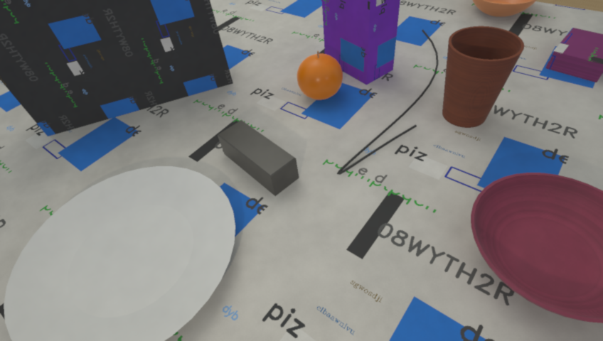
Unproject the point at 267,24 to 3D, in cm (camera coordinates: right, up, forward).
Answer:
(-7.0, 29.8, 72.6)

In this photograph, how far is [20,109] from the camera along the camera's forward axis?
60.1 cm

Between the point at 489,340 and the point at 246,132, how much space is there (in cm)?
33.0

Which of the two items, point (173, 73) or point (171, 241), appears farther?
point (173, 73)

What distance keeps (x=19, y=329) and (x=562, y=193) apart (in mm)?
530

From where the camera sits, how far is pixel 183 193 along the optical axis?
0.422 meters

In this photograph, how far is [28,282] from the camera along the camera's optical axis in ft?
1.171

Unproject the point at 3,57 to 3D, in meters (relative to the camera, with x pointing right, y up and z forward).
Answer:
(-0.378, 0.144, 0.452)

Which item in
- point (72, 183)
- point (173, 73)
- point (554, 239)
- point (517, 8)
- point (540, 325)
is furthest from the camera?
point (517, 8)

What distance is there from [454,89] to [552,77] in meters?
0.203

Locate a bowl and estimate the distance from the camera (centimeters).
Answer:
(545, 241), 34.4 centimeters

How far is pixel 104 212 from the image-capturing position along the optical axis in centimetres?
41.9

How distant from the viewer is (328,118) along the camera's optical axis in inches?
19.89

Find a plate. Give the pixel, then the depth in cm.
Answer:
(123, 260), 37.6 cm

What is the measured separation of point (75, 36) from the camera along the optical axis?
0.465m

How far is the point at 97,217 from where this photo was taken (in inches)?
16.33

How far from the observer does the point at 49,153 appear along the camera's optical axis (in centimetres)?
51.4

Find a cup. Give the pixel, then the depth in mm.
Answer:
(477,75), 400 mm

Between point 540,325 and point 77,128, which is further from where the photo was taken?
point 77,128

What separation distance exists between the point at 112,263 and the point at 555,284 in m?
0.428
